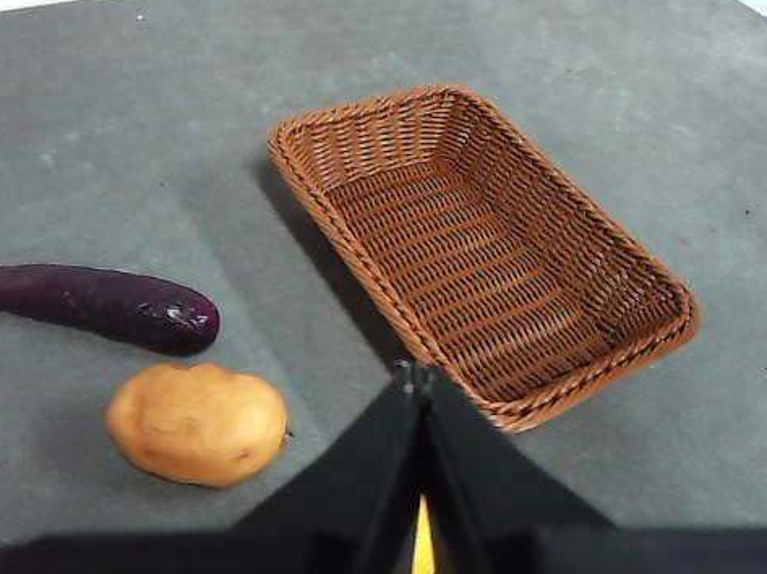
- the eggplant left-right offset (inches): 7.9 to the left
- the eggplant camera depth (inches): 17.7
